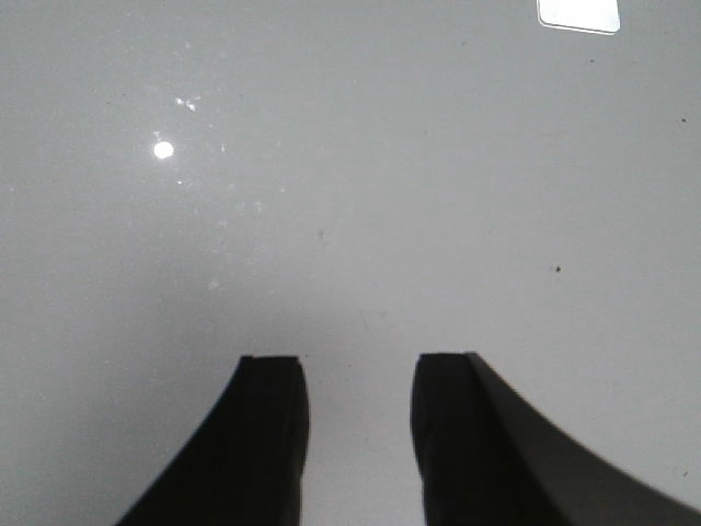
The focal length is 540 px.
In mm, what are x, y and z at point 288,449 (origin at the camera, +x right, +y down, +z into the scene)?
(-9, 30, 81)

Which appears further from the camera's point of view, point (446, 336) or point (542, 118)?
point (542, 118)

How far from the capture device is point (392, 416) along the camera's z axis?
0.298 metres

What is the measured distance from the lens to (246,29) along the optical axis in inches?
15.20

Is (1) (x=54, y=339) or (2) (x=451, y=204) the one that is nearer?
(1) (x=54, y=339)

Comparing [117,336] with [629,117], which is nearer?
[117,336]

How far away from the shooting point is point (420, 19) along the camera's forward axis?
40.7 centimetres

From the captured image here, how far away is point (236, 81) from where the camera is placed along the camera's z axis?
0.369 metres

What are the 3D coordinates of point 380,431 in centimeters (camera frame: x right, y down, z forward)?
(1.8, 9.8, 29.4)

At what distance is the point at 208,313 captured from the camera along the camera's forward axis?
1.012 ft

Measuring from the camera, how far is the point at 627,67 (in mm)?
410

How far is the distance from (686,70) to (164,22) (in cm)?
38.9

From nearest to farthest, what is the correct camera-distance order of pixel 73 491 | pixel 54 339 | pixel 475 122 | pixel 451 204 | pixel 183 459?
pixel 183 459 < pixel 73 491 < pixel 54 339 < pixel 451 204 < pixel 475 122

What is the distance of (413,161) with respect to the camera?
1.181ft

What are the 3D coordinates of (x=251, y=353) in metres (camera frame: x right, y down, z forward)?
(-0.054, 0.058, 0.303)

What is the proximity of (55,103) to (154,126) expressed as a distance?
0.064 meters

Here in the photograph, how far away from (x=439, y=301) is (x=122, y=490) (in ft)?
0.648

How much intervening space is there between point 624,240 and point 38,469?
36.4cm

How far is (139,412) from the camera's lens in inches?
11.25

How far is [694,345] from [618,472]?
318mm

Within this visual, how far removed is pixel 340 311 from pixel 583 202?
18.1cm

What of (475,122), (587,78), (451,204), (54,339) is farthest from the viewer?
(587,78)

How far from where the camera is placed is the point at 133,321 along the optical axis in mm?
303
